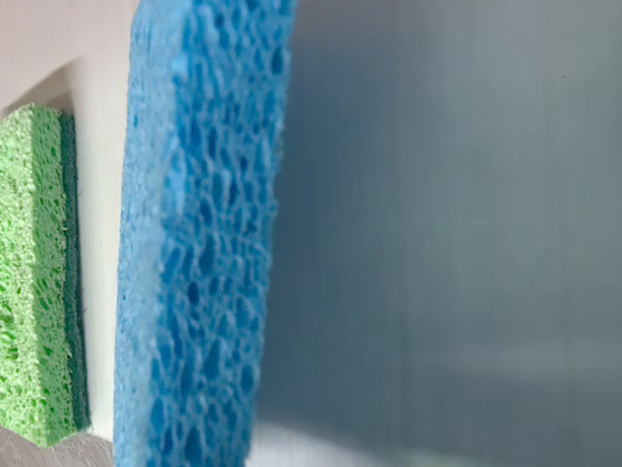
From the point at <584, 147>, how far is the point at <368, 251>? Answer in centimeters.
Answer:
3.7 centimeters
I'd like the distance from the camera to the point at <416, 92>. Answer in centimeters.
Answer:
9.9 centimeters
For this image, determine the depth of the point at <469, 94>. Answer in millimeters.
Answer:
95 millimeters
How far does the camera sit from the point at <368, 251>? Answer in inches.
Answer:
4.1 inches
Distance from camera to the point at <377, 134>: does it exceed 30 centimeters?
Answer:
No
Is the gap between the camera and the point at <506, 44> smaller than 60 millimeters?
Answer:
No
